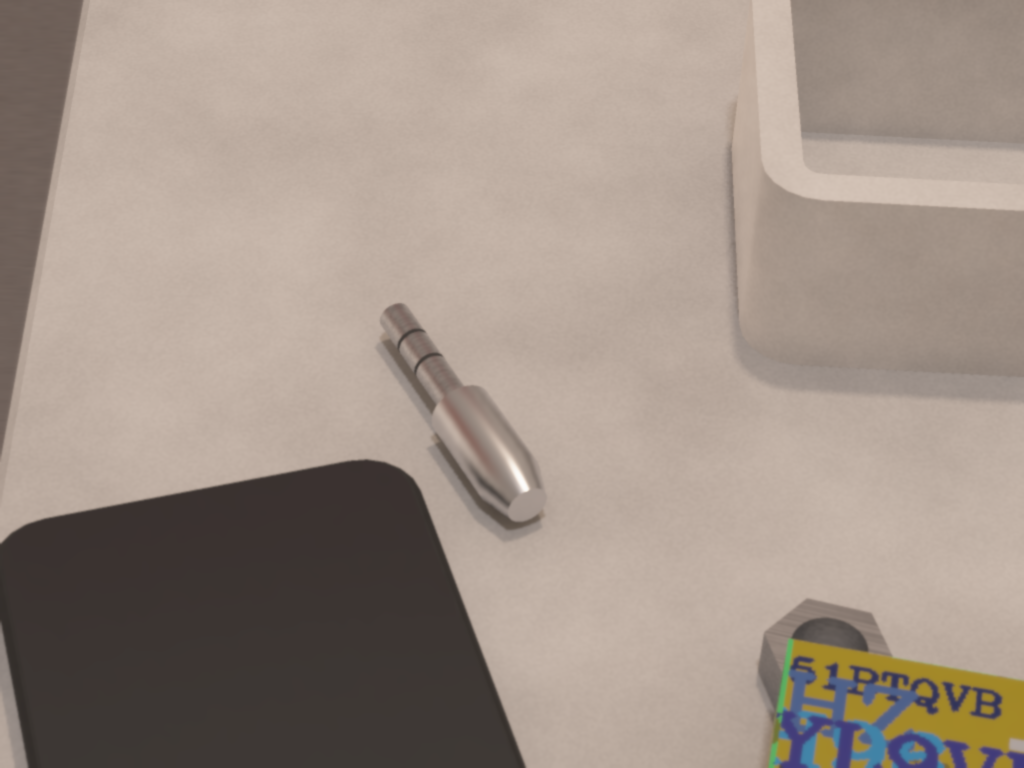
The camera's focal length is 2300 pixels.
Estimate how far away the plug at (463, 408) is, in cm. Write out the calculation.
Physical span: about 1.2 cm
Endpoints: (435, 429), (487, 392)
Apparent span = sqrt((487 - 435)^2 + (429 - 392)^2) = 64 px
Depth = focal length * physical span / apparent span = 2300 * 1.2 / 64 = 43.1 cm
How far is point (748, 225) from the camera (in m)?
0.448
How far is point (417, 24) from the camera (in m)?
0.528
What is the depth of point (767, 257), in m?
0.435
